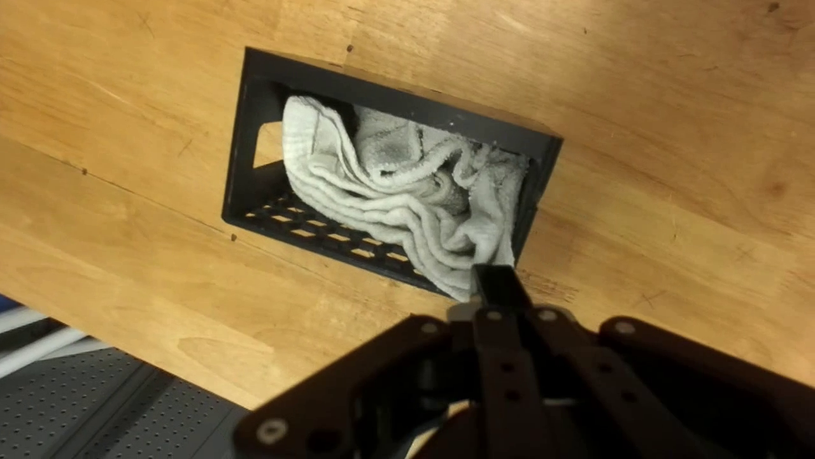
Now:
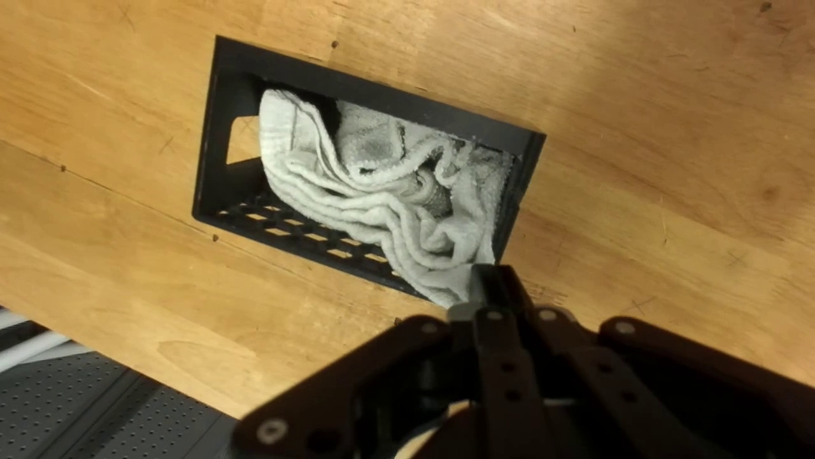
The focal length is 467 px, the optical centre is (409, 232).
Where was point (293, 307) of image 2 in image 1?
[310, 304]
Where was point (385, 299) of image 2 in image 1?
[400, 295]
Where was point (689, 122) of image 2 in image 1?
[698, 120]
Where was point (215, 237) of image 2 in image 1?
[233, 237]
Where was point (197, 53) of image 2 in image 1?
[215, 58]
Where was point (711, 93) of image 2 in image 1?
[720, 92]
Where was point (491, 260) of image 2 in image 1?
[511, 259]
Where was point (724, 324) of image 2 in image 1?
[732, 317]
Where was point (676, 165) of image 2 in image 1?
[685, 162]
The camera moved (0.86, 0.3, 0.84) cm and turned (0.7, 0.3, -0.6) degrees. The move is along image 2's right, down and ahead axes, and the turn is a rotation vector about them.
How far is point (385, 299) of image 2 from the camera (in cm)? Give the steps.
Match in image 1: (400, 295)
Lens distortion: small
With the camera's turn undone = (400, 295) rotated by (-0.7, -0.3, 0.6) degrees = (397, 301)
Parallax in x = 397 - 385 = 12 px
Pixels from centre = 397 - 409 = -12 px
Depth = (focal length · move right - pixels from centre · move ahead) / parallax = (467 · 0.86 - (-12) · 0.84) / 12 = (401.62 - (-10.08)) / 12 = 411.7 / 12 = 34.3 cm
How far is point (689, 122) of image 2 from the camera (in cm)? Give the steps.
Match in image 1: (698, 120)
Lens distortion: small
With the camera's turn undone = (698, 120) rotated by (-0.7, -0.3, 0.6) degrees = (695, 129)
Parallax in y = 129 - 122 = 7 px, too small to triangulate
Depth by eye ≈ 28.2 cm
